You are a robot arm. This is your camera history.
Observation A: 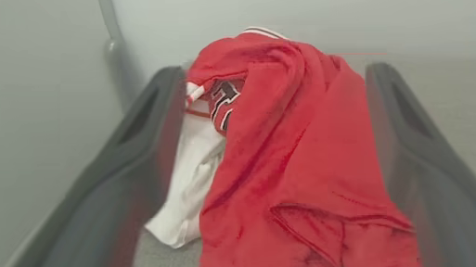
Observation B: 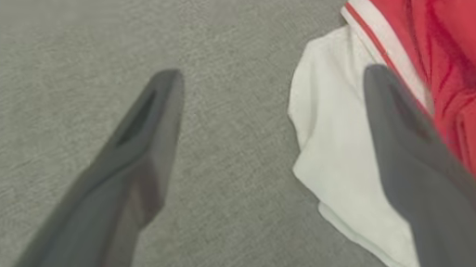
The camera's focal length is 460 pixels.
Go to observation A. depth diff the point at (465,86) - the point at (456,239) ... 32.4 cm
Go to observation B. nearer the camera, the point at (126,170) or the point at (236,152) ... The point at (126,170)
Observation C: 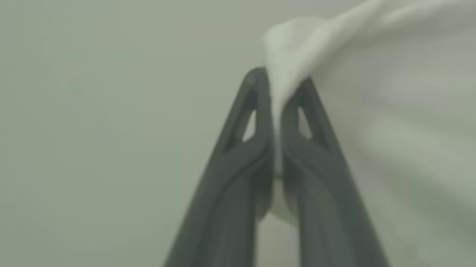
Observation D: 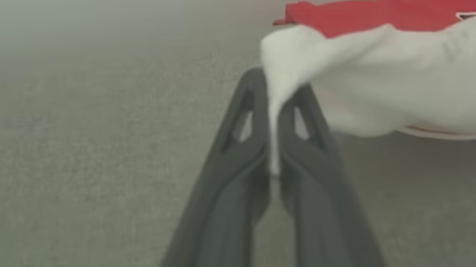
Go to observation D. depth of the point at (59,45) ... 47.8 cm
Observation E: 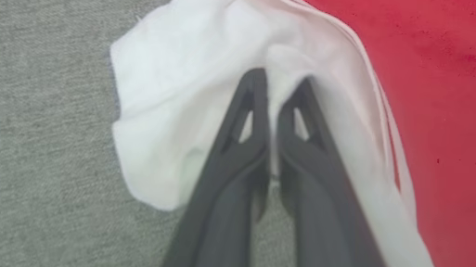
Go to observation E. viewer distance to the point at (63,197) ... 16.1 cm
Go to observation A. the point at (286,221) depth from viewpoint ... 27.5 cm
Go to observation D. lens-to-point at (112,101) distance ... 27.6 cm
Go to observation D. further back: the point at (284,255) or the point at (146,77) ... The point at (146,77)
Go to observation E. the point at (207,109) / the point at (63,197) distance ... 5.7 cm
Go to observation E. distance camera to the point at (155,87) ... 15.2 cm
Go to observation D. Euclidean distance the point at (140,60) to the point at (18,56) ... 24.2 cm
